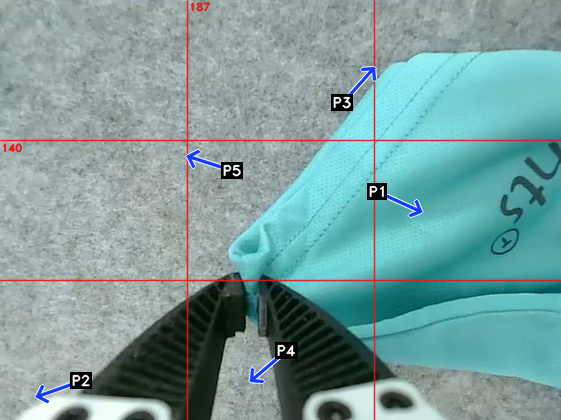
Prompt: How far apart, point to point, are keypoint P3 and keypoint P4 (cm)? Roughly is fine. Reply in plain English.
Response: The real-world distance between keypoint P3 and keypoint P4 is approximately 15cm.

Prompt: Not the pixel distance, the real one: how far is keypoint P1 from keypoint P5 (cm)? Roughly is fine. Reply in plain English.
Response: The actual distance between keypoint P1 and keypoint P5 is close to 9cm.

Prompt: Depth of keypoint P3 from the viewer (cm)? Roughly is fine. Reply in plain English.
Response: The estimated depth of keypoint P3 from the camera is 15cm.

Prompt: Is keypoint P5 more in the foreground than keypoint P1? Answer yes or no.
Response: no

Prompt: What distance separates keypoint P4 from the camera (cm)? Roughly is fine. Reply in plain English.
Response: From the viewpoint of this photo, keypoint P4 is 19cm away.

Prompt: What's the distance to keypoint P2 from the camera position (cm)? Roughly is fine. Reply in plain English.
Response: Keypoint P2 sits 20cm from the camera.

